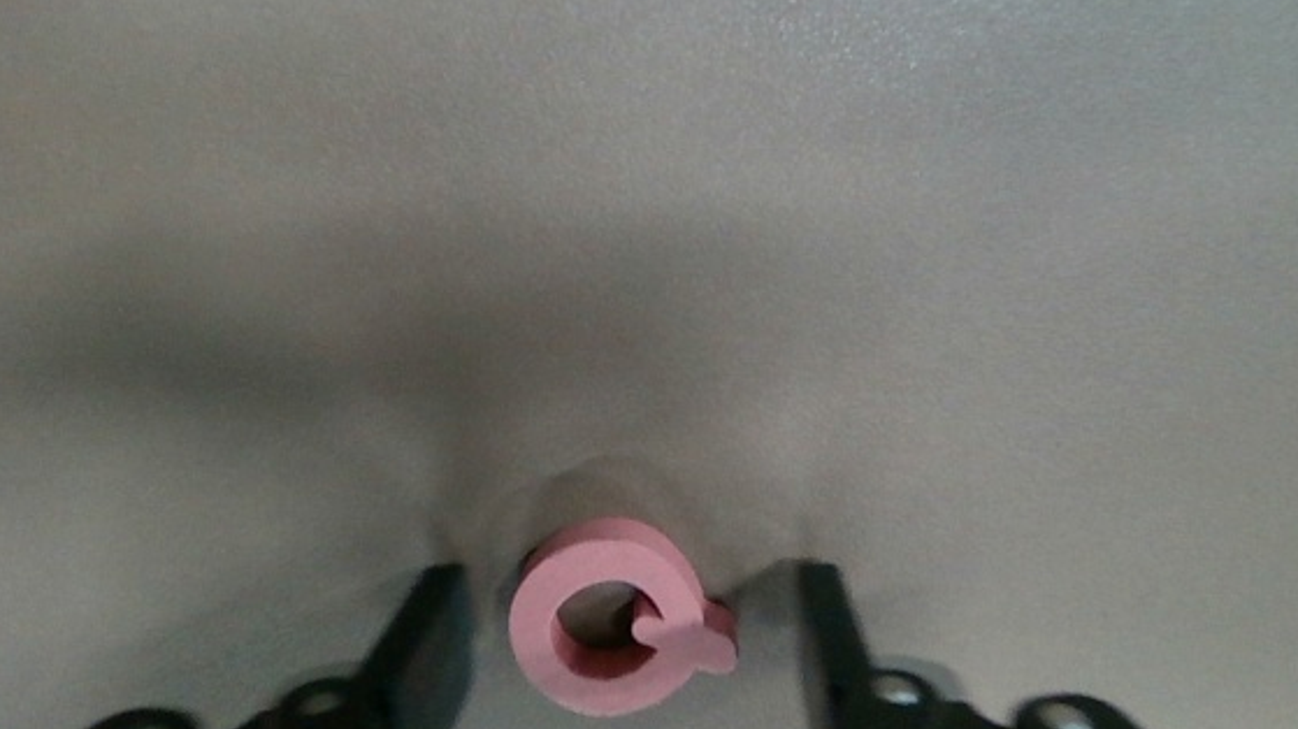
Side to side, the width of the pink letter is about 3 cm.
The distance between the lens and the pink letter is 15 cm.
